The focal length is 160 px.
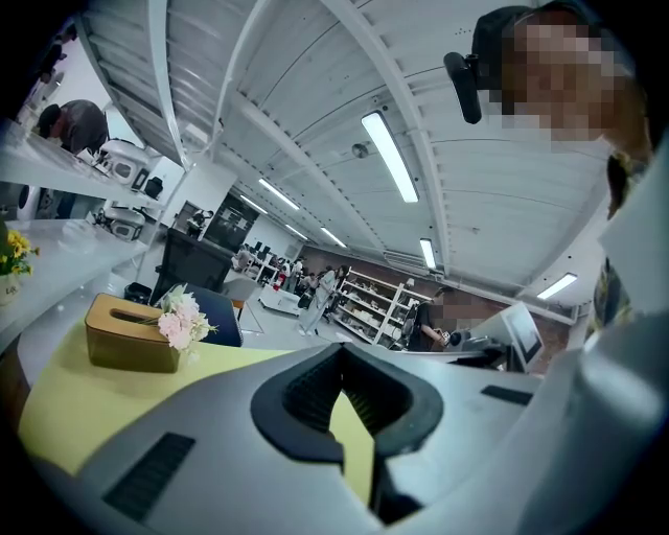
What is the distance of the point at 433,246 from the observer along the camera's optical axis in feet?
10.701

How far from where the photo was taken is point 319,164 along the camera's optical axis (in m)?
2.550

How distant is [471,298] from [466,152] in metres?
3.595

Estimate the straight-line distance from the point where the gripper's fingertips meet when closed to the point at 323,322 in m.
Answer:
4.489

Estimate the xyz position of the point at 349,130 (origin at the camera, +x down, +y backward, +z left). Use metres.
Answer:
(-1.733, -1.640, -0.152)

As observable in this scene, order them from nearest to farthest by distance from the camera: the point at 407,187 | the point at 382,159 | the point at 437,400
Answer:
the point at 437,400 < the point at 407,187 < the point at 382,159

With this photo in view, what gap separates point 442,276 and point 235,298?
14.808 ft

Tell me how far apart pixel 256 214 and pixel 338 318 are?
4158 mm

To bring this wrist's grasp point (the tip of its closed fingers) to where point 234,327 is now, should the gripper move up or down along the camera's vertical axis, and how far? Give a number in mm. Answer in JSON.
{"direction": "down", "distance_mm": 252}

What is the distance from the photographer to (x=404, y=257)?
4312 mm

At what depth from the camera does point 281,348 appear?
209.1 centimetres

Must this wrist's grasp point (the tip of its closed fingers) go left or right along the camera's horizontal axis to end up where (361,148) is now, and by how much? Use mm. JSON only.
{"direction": "right", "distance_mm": 242}

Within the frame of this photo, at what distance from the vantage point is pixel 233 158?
10.119 ft

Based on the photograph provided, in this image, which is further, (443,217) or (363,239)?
(363,239)

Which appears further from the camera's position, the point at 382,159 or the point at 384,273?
the point at 384,273

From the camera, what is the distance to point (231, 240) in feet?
14.266

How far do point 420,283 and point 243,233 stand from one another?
5615mm

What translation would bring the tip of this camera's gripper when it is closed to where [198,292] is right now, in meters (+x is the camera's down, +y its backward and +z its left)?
(0.068, -0.483, 0.659)

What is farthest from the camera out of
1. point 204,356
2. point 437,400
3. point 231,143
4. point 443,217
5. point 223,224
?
point 223,224

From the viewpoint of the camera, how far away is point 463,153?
1.189 metres

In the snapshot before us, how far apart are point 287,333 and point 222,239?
11.987 feet

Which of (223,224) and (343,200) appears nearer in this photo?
(343,200)

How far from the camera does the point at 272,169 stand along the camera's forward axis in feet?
10.774

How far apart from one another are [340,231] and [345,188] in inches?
78.74

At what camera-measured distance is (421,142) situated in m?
1.202

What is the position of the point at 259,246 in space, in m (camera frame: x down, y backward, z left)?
(-0.602, -4.415, 2.322)

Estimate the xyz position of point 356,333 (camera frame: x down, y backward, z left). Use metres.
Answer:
(1.923, -4.258, -0.547)
